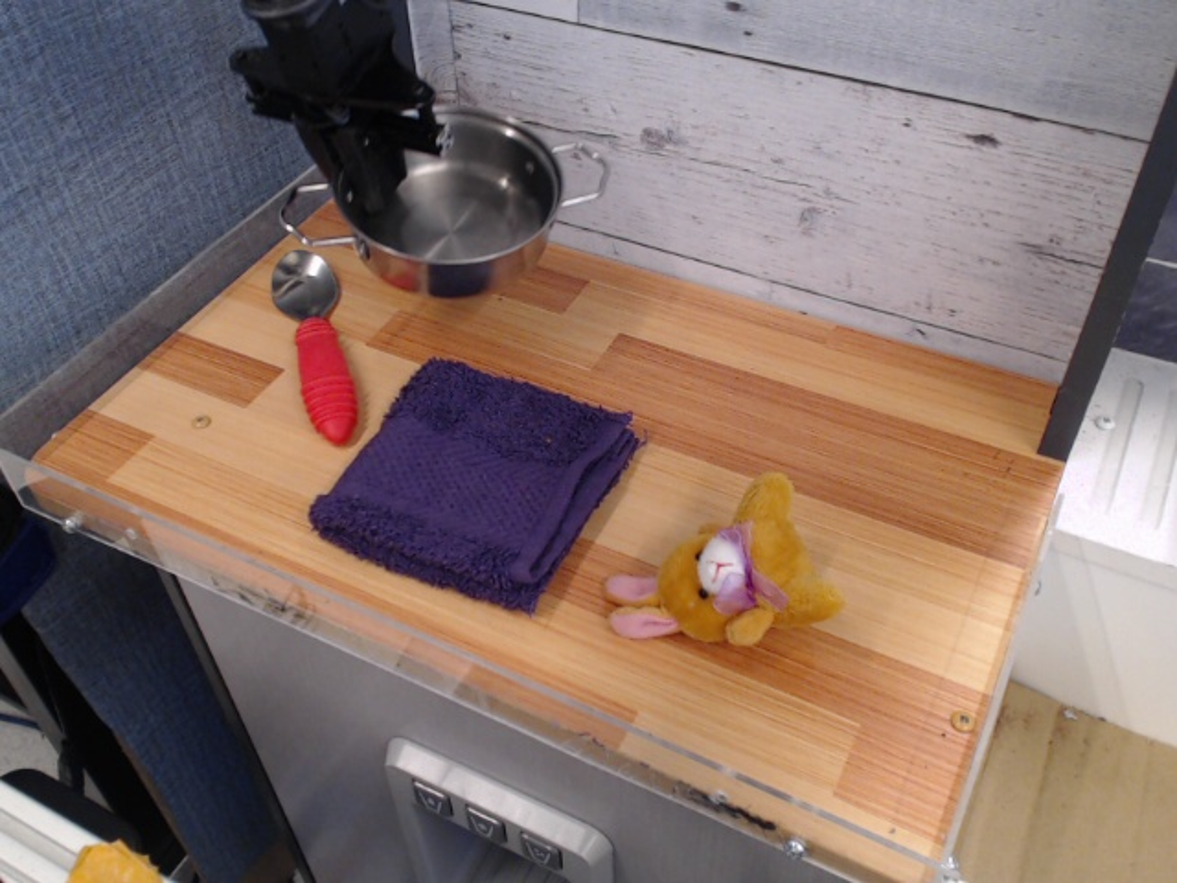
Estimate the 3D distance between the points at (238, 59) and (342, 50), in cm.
6.2
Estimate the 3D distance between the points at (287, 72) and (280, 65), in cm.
0.4
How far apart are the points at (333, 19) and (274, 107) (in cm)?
6.9
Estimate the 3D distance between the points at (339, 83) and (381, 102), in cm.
1.9
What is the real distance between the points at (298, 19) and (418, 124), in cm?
6.2
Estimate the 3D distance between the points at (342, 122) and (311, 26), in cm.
5.5
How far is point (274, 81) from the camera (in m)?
0.47
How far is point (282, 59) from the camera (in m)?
0.45
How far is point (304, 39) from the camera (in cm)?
43.2
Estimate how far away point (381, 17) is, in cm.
46.2
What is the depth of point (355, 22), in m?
0.45
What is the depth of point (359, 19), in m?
0.45
